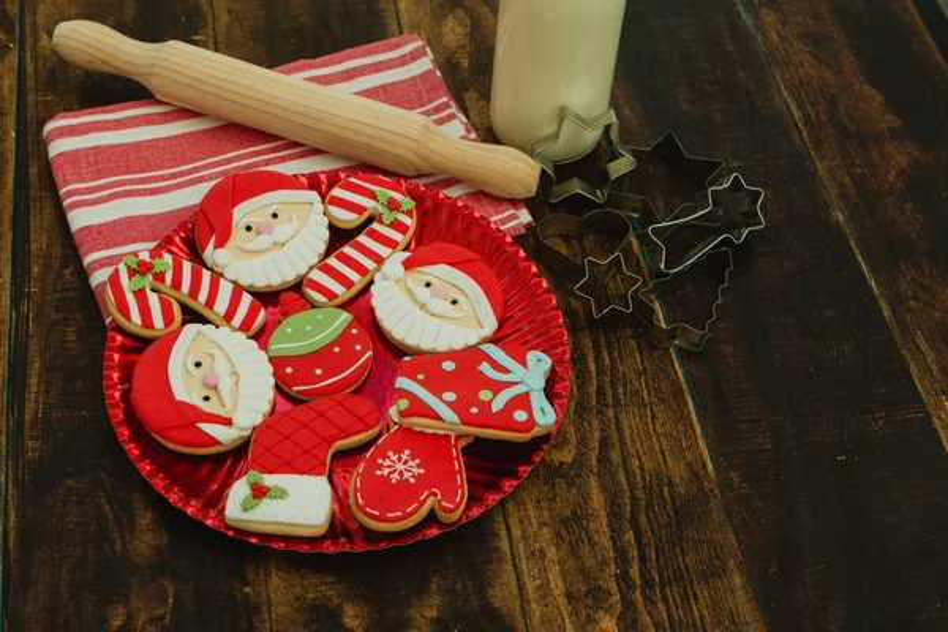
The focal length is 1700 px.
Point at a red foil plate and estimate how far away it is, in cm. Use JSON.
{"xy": [378, 387], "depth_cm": 103.5}
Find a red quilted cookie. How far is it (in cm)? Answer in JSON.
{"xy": [297, 466], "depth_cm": 97.1}
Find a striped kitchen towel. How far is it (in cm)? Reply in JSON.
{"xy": [199, 149], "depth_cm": 116.2}
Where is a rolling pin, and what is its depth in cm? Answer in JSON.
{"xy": [294, 111], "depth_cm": 113.6}
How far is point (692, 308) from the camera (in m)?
1.117
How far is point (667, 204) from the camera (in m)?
1.179
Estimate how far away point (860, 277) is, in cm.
114.7
